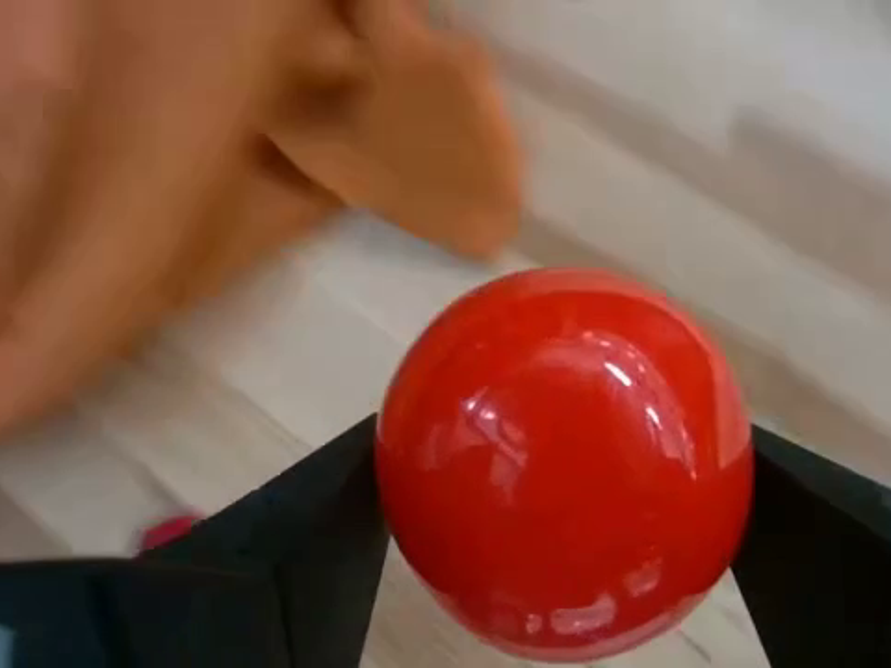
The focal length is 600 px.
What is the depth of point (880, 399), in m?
0.167
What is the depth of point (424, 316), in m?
0.196
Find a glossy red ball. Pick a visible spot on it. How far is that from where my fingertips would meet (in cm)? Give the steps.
Where the fingertips would meet: pixel (555, 438), depth ≈ 10.9 cm
Glossy red ball: pixel (563, 461), depth ≈ 7.5 cm
Forward = object depth - fingertip depth = 7.5 - 10.9 = -3.4 cm
Right of the fingertips ≈ -0.2 cm
Down from the fingertips ≈ -0.3 cm
Total distance = √(forward² + right² + down²) = √((-3.4)² + (-0.2)² + (-0.3)²) = 3.4 cm
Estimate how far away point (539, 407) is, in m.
0.076
